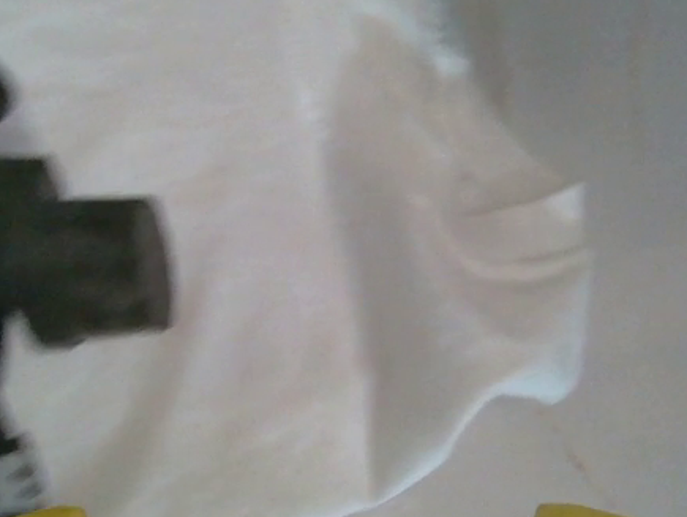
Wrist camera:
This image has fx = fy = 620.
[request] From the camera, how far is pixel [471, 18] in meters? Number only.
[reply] 0.262
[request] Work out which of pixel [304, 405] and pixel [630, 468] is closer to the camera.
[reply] pixel [304, 405]
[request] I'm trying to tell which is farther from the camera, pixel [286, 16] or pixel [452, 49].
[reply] pixel [452, 49]
